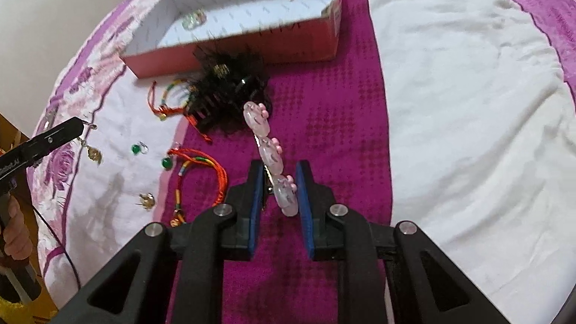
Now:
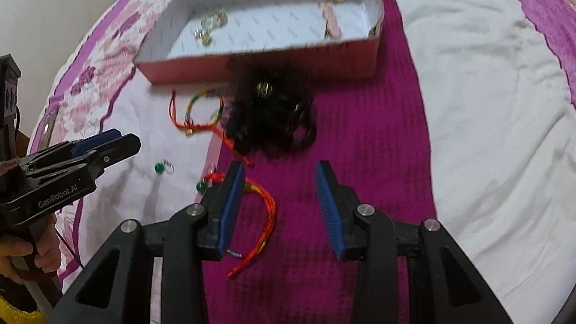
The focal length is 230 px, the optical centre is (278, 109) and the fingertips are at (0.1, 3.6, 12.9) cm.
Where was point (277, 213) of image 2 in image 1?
[228, 186]
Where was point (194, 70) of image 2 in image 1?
[170, 61]
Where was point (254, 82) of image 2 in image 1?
[213, 65]
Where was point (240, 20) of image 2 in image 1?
[218, 17]
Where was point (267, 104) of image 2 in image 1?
[223, 84]
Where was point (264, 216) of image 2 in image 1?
[217, 189]
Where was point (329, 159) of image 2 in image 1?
[279, 134]
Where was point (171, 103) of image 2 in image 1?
[151, 92]
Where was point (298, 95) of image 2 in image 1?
[250, 74]
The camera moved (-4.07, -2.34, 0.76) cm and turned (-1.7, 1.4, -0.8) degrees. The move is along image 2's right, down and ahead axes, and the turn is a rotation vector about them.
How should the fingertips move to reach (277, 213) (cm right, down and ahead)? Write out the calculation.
In image 1: (228, 186)
Lens distortion: small
Corrected for the turn = (228, 186) rotated by (1.7, -1.4, 0.8) degrees = (222, 178)
Disparity in x = 222 − 277 = -55 px
Pixels from centre = 222 − 278 = -56 px
Depth = (focal length × move right − pixels from centre × move ahead) ÷ disparity = (230 × (-4.07) − (-56) × 0.76) ÷ (-55) = (-936.1 − (-42.56)) ÷ (-55) = -893.54 ÷ (-55) = 16.2 cm
Right of the camera ≈ -0.1 cm
Down from the camera ≈ 8.0 cm
From the fingertips = (right, down, depth) − fingertips = (-0.1, 8.0, 16.2) − (0.1, 3.6, 12.9) = (-0.2, 4.4, 3.3) cm
Would closing now pinch that exact spot? no
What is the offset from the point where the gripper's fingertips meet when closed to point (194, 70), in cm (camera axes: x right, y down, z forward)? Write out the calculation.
In image 1: (170, 61)
Lens distortion: too large to triangulate
Estimated depth ≈ 22.2 cm
Right of the camera ≈ -8.6 cm
Down from the camera ≈ -3.9 cm
From the fingertips = (right, down, depth) − fingertips = (-8.6, -3.9, 22.2) − (0.1, 3.6, 12.9) = (-8.7, -7.5, 9.3) cm
Would closing now pinch that exact spot? no
